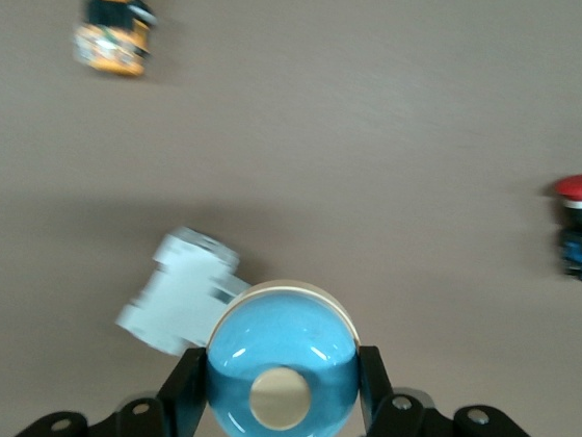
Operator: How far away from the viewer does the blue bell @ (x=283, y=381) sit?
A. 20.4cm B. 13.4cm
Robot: B.
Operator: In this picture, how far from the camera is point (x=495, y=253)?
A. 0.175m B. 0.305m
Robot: B.
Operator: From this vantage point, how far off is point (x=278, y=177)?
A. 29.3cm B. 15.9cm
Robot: A.
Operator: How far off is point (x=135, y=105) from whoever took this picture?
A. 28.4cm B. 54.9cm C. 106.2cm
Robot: A.
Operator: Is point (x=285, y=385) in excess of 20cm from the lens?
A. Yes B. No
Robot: B.
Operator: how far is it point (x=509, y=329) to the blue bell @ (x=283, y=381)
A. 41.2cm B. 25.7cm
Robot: B.
